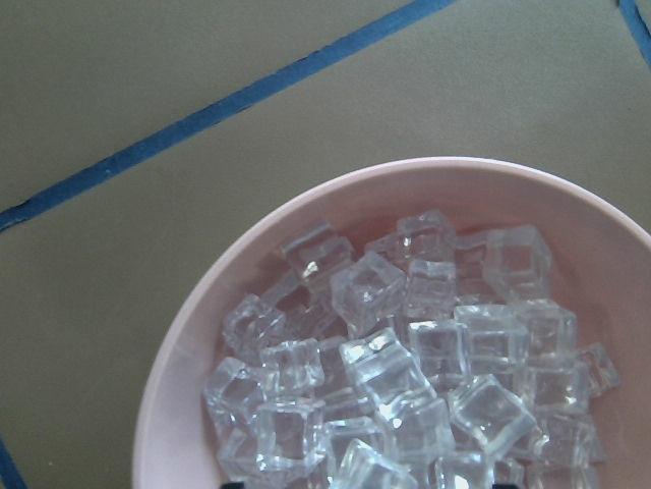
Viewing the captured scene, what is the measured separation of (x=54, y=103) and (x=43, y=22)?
4.2cm

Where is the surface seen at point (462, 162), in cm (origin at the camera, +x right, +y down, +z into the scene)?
(4.4, -2.6, 15.2)

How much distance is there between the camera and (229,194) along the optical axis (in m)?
0.247

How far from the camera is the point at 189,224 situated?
9.70 inches

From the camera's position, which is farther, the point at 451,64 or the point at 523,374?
the point at 451,64

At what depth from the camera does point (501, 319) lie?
193 mm

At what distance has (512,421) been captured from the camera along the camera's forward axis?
188 mm

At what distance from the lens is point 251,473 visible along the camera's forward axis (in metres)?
0.195

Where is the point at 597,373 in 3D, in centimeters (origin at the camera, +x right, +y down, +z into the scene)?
(11.6, 5.6, 20.1)

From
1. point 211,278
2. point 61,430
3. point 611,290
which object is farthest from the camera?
point 61,430

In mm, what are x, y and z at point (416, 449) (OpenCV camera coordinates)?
(35, 82, 186)

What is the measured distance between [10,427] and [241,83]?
21.5 centimetres

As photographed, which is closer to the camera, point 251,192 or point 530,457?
point 530,457

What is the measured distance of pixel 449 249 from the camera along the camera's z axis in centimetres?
20.1

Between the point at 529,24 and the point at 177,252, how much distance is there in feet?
0.739

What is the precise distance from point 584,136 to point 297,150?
0.515 ft

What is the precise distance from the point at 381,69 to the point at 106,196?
159mm

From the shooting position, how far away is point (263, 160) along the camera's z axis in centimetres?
24.8

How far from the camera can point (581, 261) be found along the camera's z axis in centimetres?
18.7

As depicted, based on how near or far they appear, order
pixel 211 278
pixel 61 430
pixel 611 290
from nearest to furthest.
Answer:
1. pixel 211 278
2. pixel 611 290
3. pixel 61 430

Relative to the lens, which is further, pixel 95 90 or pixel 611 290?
pixel 95 90

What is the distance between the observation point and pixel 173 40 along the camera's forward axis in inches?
9.68

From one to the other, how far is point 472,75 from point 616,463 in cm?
19.8
